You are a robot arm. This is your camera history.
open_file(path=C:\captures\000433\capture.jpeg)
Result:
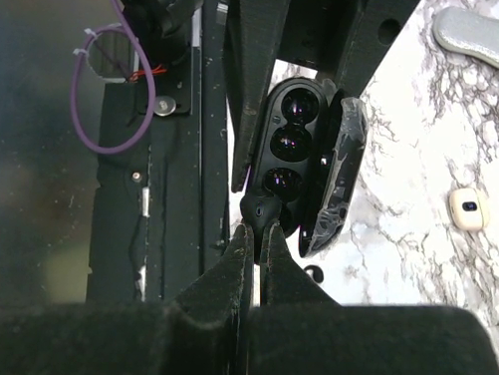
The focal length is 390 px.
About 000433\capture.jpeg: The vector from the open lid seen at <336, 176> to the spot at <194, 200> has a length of 0.354 meters.
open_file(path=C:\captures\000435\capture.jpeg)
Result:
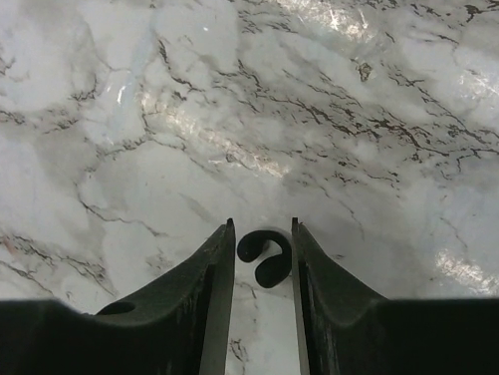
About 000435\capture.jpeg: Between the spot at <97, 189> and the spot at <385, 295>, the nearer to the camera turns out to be the spot at <385, 295>.
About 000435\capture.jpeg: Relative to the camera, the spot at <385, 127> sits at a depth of 0.154 meters.
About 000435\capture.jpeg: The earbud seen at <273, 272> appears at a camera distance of 0.185 meters.
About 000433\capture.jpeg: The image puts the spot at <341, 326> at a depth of 0.032 meters.
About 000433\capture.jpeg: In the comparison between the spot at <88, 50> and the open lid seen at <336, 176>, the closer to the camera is the open lid seen at <336, 176>.
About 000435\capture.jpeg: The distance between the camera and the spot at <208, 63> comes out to 0.175 meters.
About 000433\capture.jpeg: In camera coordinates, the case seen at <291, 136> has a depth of 0.155 meters.
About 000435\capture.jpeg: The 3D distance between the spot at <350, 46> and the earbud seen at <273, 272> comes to 0.106 meters.
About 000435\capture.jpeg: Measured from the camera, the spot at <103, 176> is 0.211 meters away.
